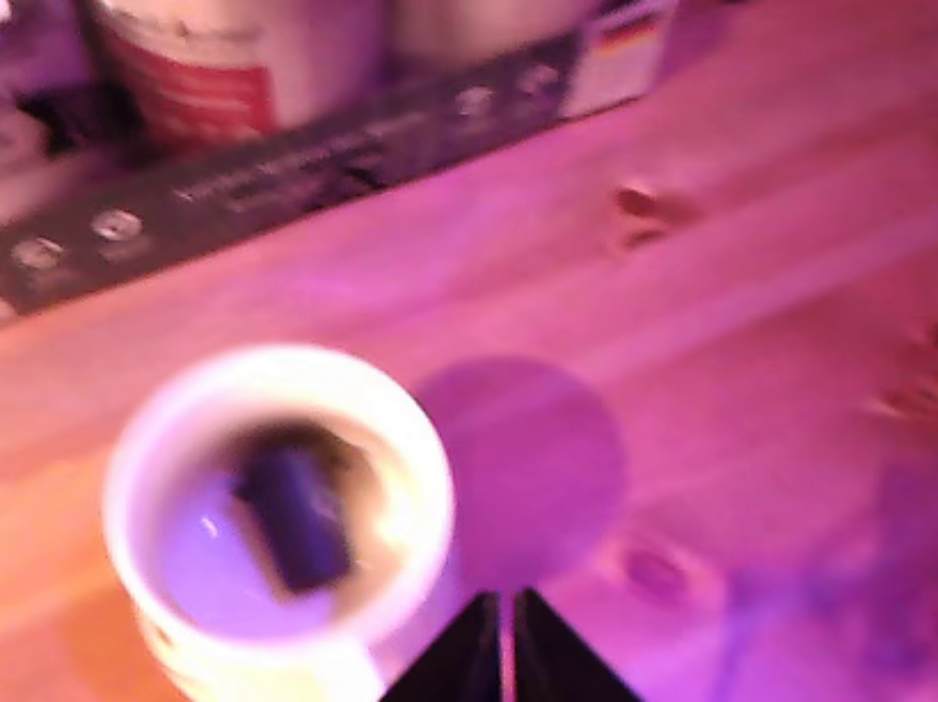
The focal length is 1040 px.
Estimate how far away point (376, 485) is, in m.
0.315
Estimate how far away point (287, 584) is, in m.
0.308
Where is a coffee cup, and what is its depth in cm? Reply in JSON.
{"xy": [275, 659], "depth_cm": 23.3}
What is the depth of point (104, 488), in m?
0.344
